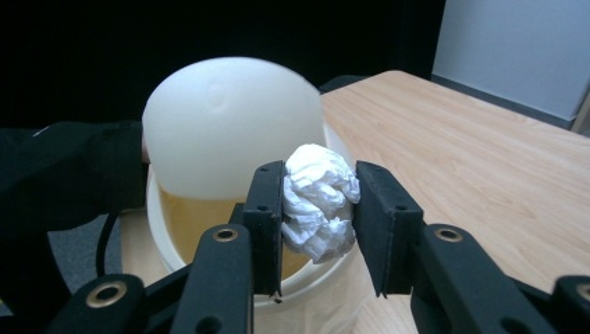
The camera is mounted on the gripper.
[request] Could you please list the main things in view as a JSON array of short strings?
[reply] ["black gripper", "crumpled white ball", "white bin with lid", "light wooden table", "dark sleeve"]
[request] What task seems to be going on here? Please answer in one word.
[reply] Disposal
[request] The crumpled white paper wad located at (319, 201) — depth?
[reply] 92 mm.
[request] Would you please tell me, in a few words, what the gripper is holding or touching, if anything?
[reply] A crumpled white ball
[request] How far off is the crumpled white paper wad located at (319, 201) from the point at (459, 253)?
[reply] 41 mm.
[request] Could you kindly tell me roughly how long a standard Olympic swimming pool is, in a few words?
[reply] 50 metres
